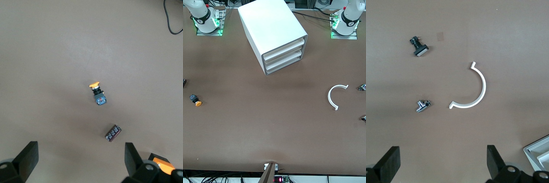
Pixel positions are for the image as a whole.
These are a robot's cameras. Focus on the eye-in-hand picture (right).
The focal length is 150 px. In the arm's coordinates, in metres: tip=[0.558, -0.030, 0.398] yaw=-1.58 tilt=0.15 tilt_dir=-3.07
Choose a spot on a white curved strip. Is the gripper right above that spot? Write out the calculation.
White curved strip: pixel (484, 86)
Going straight down, the gripper lands at: (449, 85)
Offset right in the picture ≈ 0.130 m
Offset up in the picture ≈ -0.006 m
Picture right, in the arm's axes = (cos(yaw), sin(yaw)) = (cos(-1.58), sin(-1.58)) = (-0.009, -1.000)
Picture up, in the arm's axes = (-sin(yaw), cos(yaw)) = (1.000, -0.009)
Move = offset right · picture right + offset up · picture up = 0.130 · (-0.009, -1.000) + (-0.006) · (1.000, -0.009) = (-0.007, -0.130) m
Target = tip + move = (0.558, -0.030) + (-0.007, -0.130) = (0.551, -0.160) m
Distance to move = √((-0.007)² + (-0.130)²) = 0.130 m
Lined up (within 0.02 m)? 0.130 ≥ 0.02, so no
